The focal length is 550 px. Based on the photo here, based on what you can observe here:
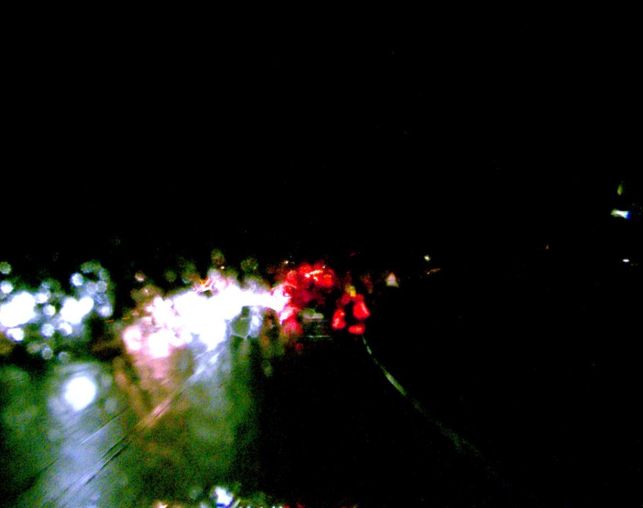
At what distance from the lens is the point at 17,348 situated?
1312 cm

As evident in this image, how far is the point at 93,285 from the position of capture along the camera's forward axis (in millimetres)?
15680

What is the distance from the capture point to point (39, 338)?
44.0ft

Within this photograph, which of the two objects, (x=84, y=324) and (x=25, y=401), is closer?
(x=25, y=401)

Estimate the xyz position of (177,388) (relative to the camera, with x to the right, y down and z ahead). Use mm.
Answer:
(-2332, 2131, 8454)

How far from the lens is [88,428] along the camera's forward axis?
5966 mm

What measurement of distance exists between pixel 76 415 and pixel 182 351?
736 centimetres

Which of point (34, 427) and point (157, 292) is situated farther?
point (157, 292)

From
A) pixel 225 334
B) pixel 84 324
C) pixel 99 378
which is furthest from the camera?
pixel 225 334

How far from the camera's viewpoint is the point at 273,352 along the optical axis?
13.7m

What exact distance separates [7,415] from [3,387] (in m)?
2.45

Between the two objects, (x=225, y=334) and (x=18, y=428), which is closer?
(x=18, y=428)

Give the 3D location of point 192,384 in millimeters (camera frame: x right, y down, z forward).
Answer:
(-2132, 2100, 8612)

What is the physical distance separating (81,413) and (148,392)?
1.50 m

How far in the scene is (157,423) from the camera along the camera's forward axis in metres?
6.51

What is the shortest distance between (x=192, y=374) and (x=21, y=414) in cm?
380

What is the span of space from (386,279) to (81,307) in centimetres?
3093

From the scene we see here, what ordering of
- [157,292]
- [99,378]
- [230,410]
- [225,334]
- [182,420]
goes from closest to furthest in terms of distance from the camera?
[182,420] → [230,410] → [99,378] → [225,334] → [157,292]

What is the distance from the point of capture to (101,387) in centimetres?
857

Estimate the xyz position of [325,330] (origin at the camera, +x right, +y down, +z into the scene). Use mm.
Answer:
(28, 1917, 13775)

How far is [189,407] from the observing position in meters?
7.15

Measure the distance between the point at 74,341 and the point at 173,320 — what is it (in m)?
10.9

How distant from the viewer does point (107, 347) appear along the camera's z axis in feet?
47.9
